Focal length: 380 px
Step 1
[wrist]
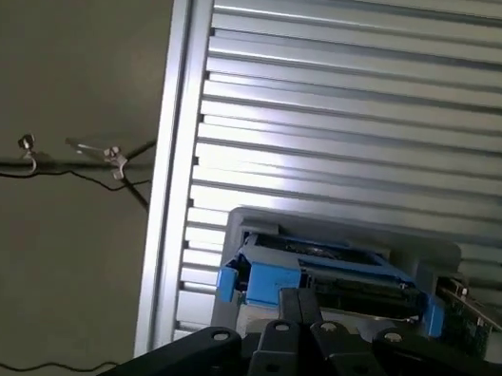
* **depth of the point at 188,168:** 14.0 in
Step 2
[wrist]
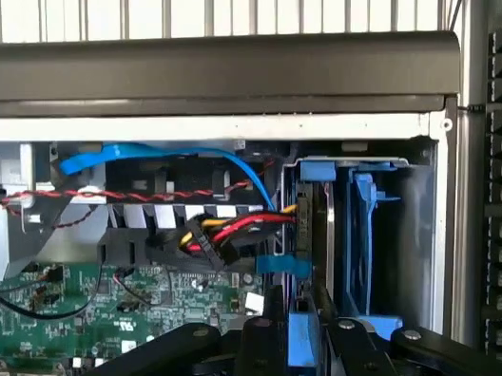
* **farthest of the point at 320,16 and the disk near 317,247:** The point at 320,16
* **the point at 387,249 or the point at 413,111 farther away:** The point at 387,249
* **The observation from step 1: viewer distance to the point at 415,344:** 3.9 in
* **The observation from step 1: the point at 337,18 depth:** 13.5 in
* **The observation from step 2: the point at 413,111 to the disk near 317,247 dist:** 3.0 in
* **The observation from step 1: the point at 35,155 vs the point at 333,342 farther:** The point at 35,155
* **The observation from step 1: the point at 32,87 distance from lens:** 48.7 in
